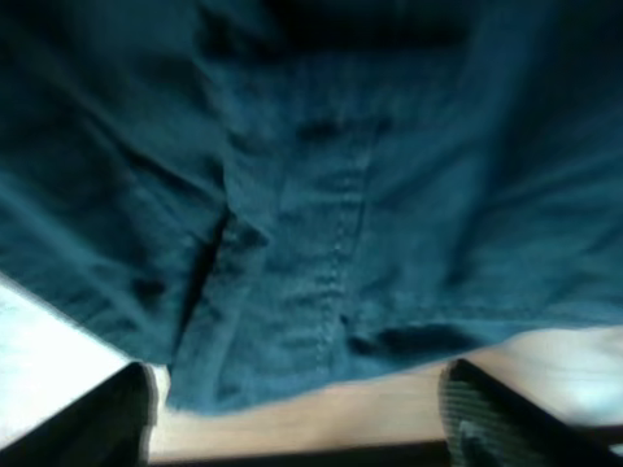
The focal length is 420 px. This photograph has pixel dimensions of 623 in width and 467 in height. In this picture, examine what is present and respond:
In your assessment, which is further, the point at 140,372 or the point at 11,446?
the point at 140,372

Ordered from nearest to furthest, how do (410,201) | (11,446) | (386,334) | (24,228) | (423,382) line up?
(11,446) < (24,228) < (410,201) < (386,334) < (423,382)

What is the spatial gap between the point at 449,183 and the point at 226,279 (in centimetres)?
6.6

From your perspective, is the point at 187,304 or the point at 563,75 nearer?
the point at 563,75

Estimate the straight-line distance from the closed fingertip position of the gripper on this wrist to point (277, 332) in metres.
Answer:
0.042

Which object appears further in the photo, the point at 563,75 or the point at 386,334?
the point at 386,334

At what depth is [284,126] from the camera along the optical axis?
88mm

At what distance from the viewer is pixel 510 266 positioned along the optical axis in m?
0.148

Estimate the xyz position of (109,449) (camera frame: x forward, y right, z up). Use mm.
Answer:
(76, -37, -40)

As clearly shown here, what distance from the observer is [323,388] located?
0.189 m

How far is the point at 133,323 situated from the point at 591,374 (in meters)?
0.293

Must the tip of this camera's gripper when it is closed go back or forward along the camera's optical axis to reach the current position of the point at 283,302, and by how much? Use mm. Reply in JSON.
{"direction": "forward", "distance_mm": 32}

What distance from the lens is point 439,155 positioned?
0.345 ft

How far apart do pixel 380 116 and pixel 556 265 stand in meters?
0.105

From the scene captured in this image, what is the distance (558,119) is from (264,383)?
13.1 centimetres

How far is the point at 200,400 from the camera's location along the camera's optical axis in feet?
0.523

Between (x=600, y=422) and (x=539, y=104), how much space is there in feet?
1.545

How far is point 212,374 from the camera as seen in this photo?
0.146m

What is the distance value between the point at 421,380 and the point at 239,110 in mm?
177

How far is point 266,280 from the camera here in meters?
0.118

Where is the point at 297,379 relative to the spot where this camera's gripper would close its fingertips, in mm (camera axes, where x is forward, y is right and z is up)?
(74, -2, -25)

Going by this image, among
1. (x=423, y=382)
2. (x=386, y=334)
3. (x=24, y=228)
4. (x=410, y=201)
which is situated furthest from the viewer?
(x=423, y=382)

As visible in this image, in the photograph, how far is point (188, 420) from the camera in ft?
0.610

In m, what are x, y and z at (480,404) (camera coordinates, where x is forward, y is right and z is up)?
(0.075, 0.030, -0.030)

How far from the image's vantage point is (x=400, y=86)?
87 mm

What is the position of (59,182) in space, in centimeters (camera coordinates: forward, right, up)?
(8.3, -5.1, 1.0)

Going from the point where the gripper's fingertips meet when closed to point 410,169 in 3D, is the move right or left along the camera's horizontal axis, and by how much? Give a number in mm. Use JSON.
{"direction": "right", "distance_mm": 29}
